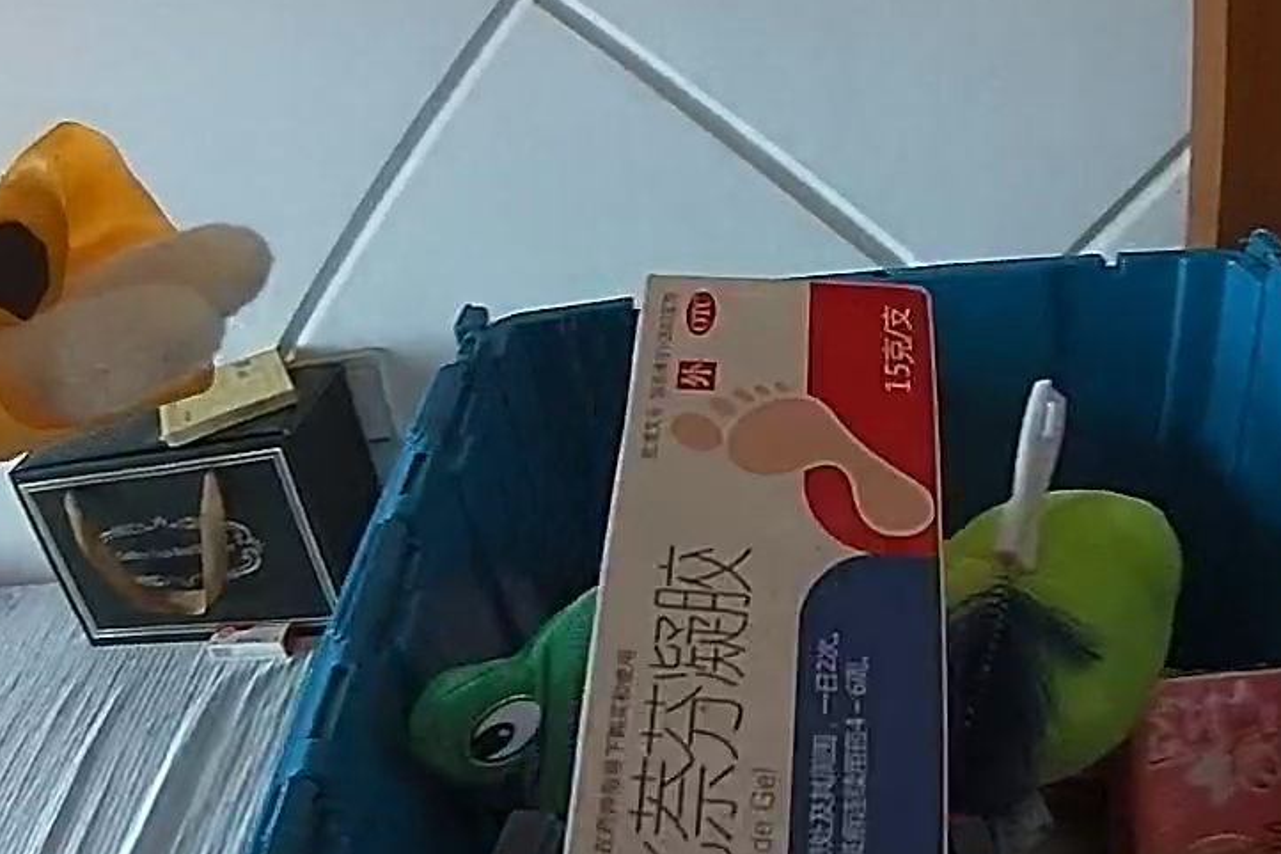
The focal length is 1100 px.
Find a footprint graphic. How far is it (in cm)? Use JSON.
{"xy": [829, 444], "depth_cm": 13.3}
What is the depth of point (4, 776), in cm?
71.9
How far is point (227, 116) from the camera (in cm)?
70.1
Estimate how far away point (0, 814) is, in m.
0.687
